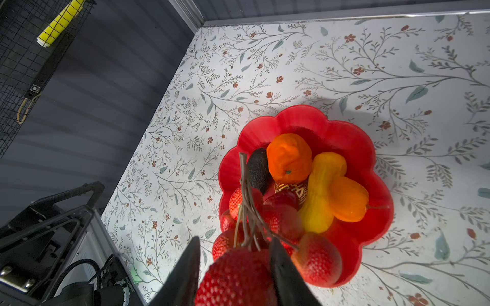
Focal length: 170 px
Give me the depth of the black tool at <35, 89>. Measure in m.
0.312 meters
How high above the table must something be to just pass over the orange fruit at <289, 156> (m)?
0.072 meters
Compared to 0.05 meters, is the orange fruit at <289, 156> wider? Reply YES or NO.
YES
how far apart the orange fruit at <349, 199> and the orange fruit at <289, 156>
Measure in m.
0.089 meters
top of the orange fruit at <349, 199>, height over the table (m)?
0.063 meters
